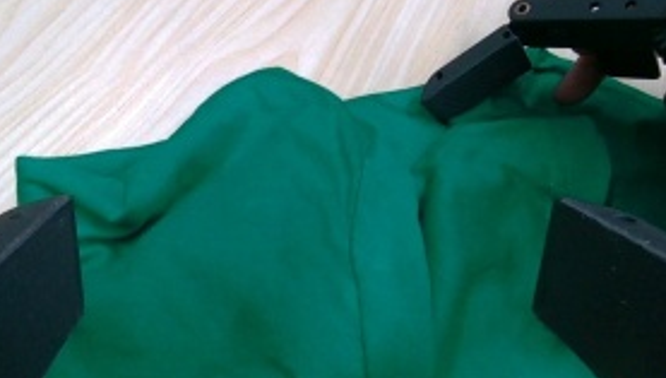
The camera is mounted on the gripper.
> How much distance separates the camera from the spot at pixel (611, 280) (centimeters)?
8.5 centimeters
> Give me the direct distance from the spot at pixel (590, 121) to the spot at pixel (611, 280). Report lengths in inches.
5.7 inches
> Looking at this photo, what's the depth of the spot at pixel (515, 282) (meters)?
0.178 meters
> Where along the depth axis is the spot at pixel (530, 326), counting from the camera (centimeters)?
17.2 centimeters
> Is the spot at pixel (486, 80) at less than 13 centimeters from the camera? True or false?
false
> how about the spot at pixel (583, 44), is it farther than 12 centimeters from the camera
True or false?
true
